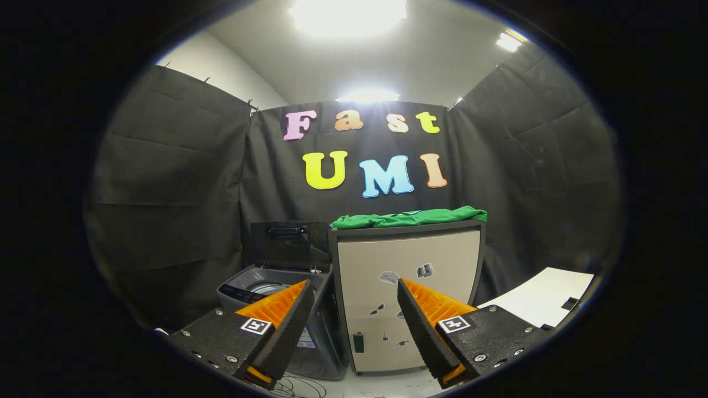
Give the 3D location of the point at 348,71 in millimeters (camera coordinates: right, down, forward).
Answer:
(-144, -2246, 1896)

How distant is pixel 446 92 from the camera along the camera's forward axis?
2.25 m

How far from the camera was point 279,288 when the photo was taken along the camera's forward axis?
62.4 cm

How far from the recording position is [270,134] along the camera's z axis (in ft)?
3.80

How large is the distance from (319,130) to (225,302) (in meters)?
1.36

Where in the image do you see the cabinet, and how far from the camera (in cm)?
(406, 257), 38.9 cm

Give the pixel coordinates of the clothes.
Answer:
(409, 218)

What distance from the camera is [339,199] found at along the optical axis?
1207mm

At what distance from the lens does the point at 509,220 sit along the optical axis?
2.682 ft

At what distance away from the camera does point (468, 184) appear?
1.14 metres

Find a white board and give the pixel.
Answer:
[545,296]

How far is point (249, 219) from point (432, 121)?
1640 millimetres

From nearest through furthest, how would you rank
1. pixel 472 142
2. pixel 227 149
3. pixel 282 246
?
pixel 282 246 → pixel 227 149 → pixel 472 142

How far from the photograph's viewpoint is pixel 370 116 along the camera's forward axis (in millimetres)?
1291

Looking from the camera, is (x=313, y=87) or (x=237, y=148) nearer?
(x=237, y=148)

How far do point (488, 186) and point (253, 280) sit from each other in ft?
4.76

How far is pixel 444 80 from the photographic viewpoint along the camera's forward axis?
1.94m

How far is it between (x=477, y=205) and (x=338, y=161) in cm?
104.5

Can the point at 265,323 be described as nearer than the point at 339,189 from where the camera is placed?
Yes

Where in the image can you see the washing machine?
[265,293]

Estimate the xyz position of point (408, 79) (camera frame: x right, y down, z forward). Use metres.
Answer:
(0.773, -2.256, 2.062)
